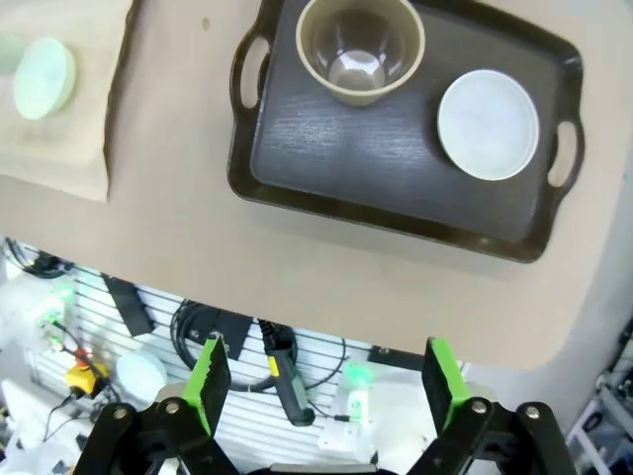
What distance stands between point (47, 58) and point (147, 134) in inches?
7.98

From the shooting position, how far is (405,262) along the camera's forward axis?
1.403 feet

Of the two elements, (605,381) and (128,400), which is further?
(605,381)

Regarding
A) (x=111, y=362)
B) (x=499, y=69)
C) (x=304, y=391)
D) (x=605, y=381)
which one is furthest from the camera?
(x=605, y=381)

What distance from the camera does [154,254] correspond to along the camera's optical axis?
45.1 cm

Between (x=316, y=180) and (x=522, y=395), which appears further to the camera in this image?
(x=522, y=395)

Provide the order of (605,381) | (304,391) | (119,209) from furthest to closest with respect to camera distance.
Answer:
(605,381)
(304,391)
(119,209)

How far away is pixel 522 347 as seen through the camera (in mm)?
449

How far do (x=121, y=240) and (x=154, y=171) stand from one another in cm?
11.4

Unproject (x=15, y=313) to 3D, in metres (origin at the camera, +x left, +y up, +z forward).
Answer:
(0.600, -0.135, 0.524)

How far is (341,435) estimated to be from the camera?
0.653 meters

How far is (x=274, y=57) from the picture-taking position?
0.370 metres

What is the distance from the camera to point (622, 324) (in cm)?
134.7

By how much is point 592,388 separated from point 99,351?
224.2 centimetres

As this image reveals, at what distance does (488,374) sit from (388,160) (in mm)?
1462

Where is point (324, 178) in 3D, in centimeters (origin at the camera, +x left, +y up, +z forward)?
(-0.9, 7.6, 40.4)

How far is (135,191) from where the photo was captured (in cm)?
43.0

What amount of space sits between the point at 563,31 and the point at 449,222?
30.9 centimetres

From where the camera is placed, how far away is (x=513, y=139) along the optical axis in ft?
1.144

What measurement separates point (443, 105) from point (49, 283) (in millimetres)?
802

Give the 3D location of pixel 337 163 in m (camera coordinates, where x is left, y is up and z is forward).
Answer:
(-0.023, 0.092, 0.398)

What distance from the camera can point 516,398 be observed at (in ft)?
4.905

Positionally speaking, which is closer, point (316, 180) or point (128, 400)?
point (316, 180)
